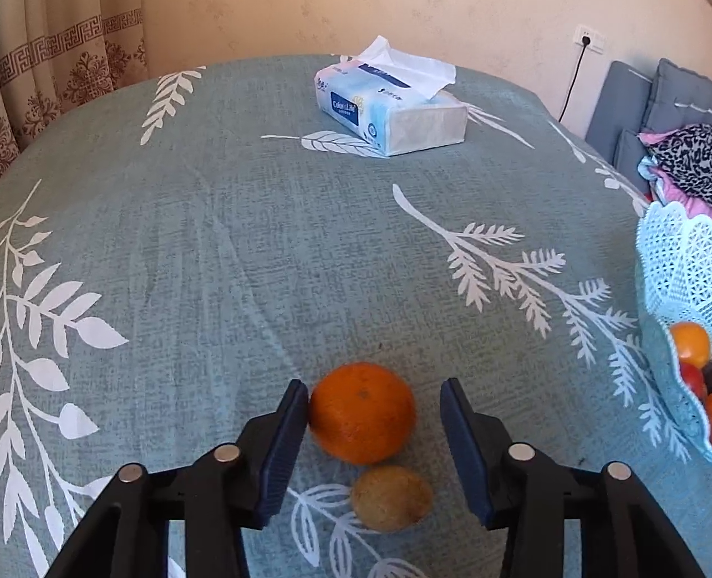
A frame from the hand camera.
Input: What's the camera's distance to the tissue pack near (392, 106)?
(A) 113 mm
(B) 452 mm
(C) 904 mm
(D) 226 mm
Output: D
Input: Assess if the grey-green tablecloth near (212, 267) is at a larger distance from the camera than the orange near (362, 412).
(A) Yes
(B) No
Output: A
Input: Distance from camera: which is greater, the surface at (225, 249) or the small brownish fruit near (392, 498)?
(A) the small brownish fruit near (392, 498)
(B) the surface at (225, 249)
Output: B
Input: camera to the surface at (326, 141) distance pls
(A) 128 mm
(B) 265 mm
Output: B
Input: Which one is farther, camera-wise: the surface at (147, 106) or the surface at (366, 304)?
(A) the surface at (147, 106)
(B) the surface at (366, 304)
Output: A
